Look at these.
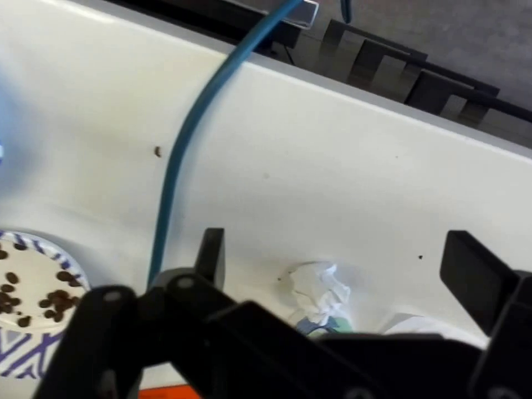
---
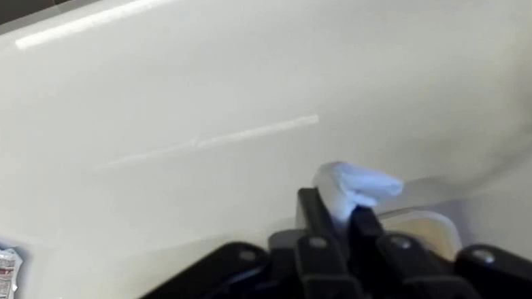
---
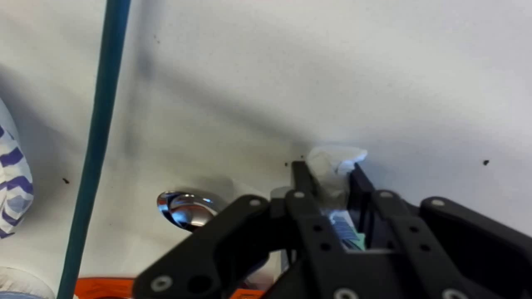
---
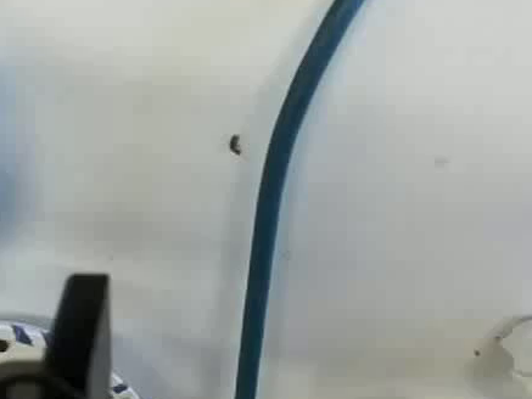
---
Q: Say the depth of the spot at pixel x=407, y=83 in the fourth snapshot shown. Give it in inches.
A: Looks like 12.6 in.
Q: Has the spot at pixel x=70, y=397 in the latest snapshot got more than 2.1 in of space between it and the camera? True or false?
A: True.
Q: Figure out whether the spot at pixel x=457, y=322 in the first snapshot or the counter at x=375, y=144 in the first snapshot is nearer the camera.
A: The counter at x=375, y=144 in the first snapshot is nearer.
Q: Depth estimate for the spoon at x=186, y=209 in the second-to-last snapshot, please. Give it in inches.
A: 7.2 in, roughly.
